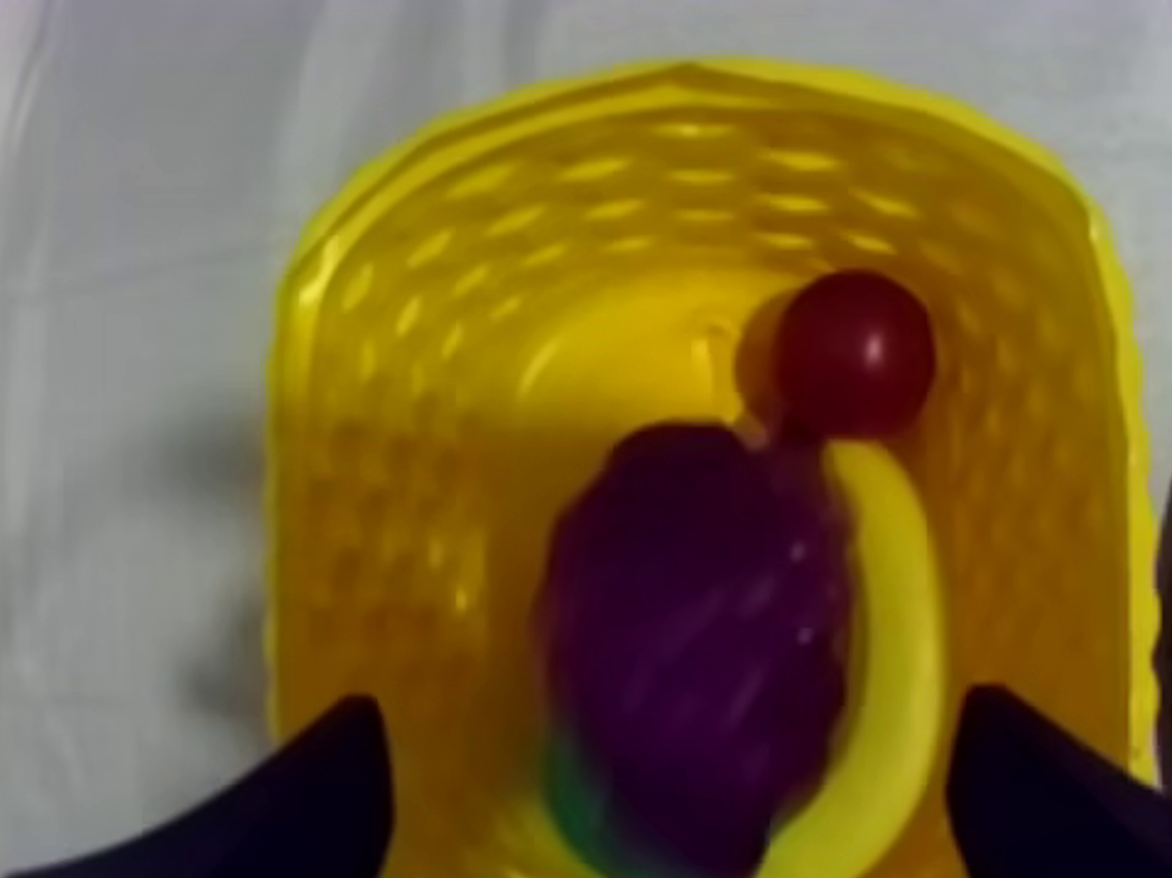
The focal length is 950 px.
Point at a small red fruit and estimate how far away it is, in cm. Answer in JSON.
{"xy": [854, 364], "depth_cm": 26.2}
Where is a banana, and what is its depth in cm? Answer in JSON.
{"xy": [832, 839], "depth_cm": 25.6}
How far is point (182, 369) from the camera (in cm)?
33.4
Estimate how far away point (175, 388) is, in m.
0.334
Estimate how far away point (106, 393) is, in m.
0.338
